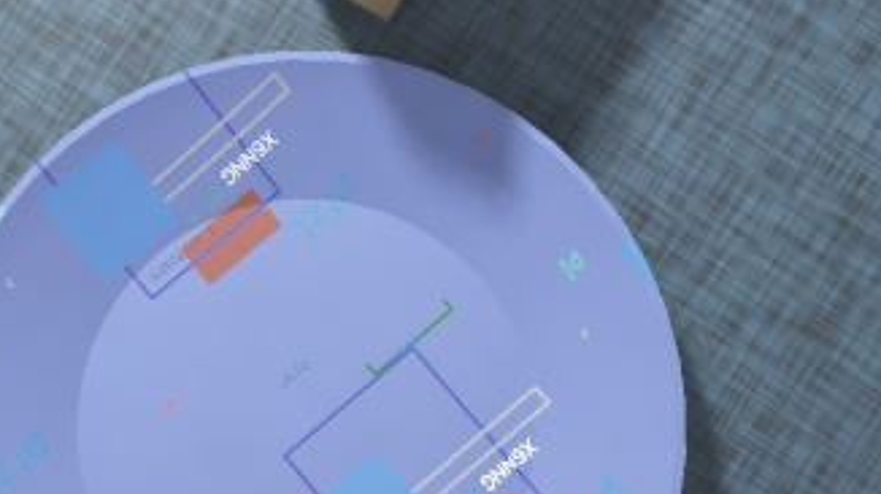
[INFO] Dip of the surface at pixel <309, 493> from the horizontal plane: 0 deg
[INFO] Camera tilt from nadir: 8 deg
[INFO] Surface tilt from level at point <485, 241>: 28 deg
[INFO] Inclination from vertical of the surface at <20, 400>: 61 deg
